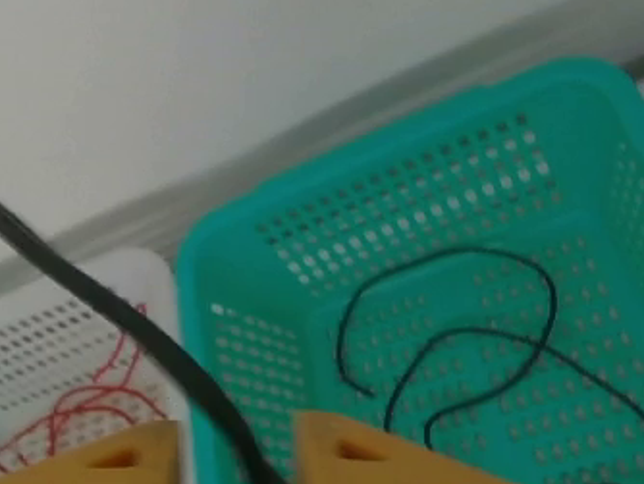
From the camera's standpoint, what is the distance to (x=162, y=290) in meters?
0.444

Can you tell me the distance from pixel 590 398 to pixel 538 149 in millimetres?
135

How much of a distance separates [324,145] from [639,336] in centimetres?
22.5

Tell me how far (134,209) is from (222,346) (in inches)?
6.30

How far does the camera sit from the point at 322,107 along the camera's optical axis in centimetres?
48.7

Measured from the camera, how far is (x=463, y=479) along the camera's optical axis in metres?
0.079

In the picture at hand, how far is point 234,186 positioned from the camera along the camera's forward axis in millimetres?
546

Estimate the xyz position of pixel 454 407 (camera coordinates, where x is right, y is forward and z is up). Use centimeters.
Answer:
(7.3, 44.7, -9.2)

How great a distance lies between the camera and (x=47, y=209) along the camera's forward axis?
52.4 cm

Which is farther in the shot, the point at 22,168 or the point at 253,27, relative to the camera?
the point at 22,168

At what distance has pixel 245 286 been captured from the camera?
0.471m

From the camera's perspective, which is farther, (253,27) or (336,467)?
(253,27)

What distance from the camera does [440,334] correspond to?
46.7 centimetres

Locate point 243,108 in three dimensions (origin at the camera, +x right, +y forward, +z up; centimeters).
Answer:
(-4.9, 47.3, 8.4)

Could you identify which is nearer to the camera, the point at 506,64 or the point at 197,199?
the point at 506,64

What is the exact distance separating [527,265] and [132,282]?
239 millimetres

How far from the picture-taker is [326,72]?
46.0 cm

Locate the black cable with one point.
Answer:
(469, 332)
